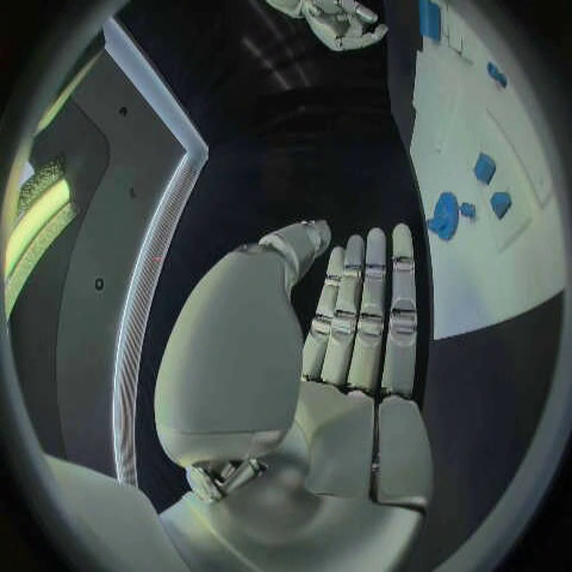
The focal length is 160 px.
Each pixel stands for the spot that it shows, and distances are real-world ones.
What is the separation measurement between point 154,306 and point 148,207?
66.7 cm

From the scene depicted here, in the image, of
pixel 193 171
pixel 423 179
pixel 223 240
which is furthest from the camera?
pixel 193 171

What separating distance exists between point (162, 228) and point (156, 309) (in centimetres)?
53.5

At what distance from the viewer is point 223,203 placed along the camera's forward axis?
3.131 feet

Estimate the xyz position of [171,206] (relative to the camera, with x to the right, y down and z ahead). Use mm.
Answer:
(-1015, -560, 1130)

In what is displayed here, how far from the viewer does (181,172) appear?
1.192 meters

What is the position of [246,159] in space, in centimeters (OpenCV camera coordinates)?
(-29.7, -72.4, 99.1)

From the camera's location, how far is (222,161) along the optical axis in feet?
3.716

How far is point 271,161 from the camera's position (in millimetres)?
875

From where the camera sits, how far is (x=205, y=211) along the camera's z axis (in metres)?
1.019

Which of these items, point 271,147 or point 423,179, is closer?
point 423,179

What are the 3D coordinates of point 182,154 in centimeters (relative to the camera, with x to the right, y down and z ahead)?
(-104.1, -105.4, 120.3)

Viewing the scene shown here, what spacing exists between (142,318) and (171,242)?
0.542m

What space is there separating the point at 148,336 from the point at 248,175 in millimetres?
1213

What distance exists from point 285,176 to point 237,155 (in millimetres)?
559

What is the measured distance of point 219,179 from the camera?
1060 millimetres

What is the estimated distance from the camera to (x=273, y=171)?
84.5cm

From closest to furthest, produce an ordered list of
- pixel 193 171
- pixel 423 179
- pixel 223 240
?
pixel 423 179, pixel 223 240, pixel 193 171

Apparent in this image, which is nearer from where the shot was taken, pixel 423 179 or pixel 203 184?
pixel 423 179

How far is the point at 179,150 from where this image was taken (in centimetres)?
115.8

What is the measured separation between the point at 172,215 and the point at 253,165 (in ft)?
2.642

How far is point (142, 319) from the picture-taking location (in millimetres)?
927

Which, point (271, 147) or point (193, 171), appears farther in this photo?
point (193, 171)
